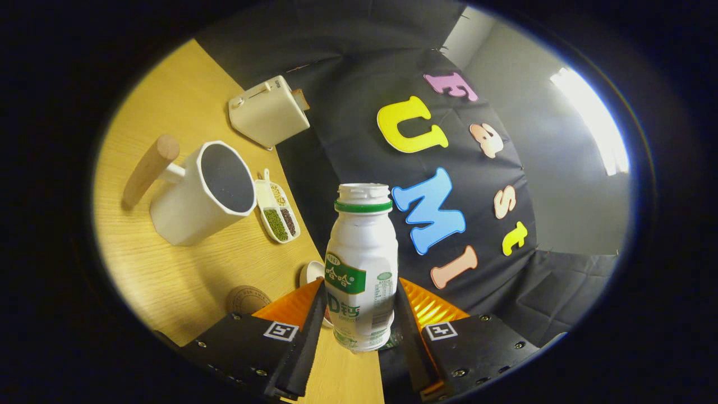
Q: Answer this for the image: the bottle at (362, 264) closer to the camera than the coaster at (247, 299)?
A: Yes
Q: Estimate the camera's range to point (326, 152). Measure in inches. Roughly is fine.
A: 29in
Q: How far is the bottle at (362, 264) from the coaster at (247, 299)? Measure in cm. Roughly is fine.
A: 19cm
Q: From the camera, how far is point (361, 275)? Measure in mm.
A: 103mm
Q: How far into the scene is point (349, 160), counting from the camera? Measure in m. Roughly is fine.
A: 0.75m
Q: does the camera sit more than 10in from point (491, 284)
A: Yes
